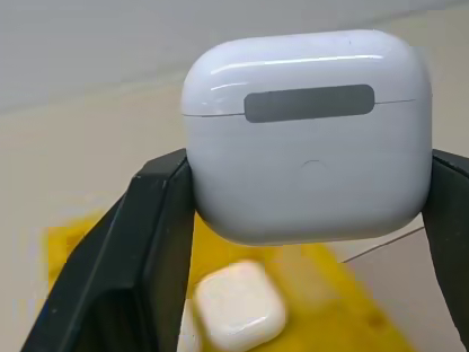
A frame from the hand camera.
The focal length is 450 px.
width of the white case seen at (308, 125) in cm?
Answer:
4.7 cm
